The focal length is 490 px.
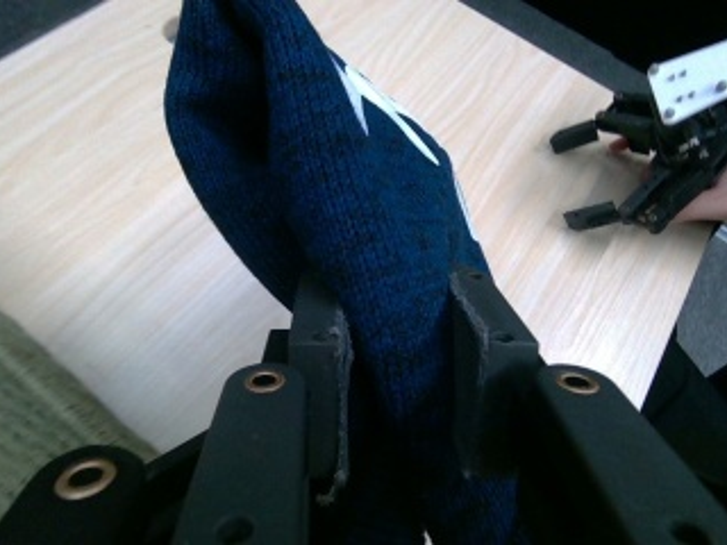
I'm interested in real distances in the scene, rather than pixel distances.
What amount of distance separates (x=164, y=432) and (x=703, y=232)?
0.49m

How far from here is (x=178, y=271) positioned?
36.0cm

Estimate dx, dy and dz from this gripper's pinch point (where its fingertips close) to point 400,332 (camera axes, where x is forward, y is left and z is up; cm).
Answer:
(-2.3, 0.0, -0.4)

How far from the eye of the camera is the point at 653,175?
0.40 metres

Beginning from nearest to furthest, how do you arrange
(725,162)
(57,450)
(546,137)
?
(57,450) → (725,162) → (546,137)

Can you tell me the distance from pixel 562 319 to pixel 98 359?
1.141 ft

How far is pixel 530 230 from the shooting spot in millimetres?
436

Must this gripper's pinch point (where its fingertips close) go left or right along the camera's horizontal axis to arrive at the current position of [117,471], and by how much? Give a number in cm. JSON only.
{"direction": "left", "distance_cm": 3.5}

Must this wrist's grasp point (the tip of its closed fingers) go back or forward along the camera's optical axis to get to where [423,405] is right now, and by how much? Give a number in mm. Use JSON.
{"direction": "back", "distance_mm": 22}

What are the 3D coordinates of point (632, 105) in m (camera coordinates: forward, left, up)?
(0.436, -0.235, 0.146)

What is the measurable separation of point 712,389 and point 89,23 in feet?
2.35

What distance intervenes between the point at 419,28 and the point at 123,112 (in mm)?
316

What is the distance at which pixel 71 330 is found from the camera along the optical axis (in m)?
0.33

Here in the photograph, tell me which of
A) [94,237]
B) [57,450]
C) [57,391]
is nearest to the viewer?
[57,391]

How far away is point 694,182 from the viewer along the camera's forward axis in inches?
15.07

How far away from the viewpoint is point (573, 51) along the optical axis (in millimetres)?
1375

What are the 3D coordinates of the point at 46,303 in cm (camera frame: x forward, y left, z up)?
(33.3, 22.1, -2.1)

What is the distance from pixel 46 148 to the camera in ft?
1.27

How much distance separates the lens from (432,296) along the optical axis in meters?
0.09

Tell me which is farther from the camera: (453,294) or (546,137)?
(546,137)

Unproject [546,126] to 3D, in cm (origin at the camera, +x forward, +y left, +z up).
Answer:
(49.8, -18.3, 14.7)

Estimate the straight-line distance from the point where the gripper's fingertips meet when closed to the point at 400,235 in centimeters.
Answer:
2.4

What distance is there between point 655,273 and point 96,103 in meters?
0.51

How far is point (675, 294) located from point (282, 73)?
1.472 feet

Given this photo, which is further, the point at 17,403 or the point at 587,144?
the point at 587,144

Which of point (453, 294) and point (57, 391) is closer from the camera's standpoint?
point (453, 294)

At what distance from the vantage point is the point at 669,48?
734 millimetres
